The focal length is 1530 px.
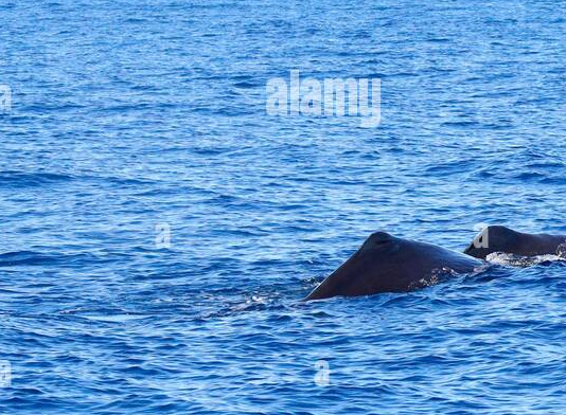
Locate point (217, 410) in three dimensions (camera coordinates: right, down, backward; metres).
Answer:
(-0.95, 2.98, -22.70)

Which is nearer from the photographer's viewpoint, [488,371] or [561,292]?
[488,371]

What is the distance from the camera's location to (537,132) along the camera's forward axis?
63.3 meters

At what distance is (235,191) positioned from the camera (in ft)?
157

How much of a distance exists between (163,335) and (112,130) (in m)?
39.7

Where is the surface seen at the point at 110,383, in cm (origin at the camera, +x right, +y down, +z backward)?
(-270, 277, -2433)

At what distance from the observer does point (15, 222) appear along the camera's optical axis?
41814mm

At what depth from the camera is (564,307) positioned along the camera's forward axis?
97.6 ft

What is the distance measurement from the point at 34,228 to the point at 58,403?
18.2m

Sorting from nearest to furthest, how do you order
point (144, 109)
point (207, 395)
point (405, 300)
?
point (207, 395) → point (405, 300) → point (144, 109)

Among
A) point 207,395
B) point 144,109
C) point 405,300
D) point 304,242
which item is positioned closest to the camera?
point 207,395

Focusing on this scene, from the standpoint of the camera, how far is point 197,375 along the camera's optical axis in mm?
24776

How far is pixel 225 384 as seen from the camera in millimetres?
24204

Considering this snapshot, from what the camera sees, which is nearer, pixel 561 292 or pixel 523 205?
pixel 561 292

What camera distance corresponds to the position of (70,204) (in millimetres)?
45147

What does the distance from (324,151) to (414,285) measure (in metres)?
26.6

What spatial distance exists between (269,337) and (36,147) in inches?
1341

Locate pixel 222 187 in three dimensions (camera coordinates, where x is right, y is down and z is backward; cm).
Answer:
(-192, -62, -4852)

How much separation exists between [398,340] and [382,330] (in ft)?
2.56

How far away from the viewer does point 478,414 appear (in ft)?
74.1

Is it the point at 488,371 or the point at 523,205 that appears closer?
the point at 488,371

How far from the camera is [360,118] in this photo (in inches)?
2808

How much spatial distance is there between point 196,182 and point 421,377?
25.9 m
